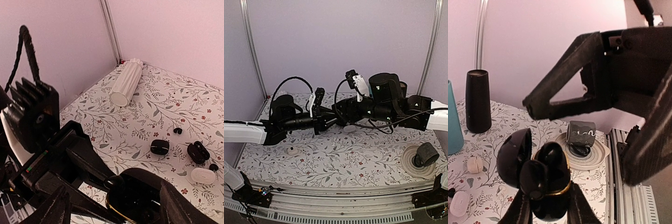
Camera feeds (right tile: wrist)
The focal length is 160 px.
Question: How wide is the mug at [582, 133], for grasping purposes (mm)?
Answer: around 94 mm

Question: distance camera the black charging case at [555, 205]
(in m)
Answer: around 0.07 m

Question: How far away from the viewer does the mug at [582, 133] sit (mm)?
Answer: around 506 mm

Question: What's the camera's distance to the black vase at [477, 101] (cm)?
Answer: around 48 cm

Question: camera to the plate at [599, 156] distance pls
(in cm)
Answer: around 52 cm

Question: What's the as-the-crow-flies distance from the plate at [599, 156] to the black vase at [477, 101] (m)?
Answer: around 0.45 m

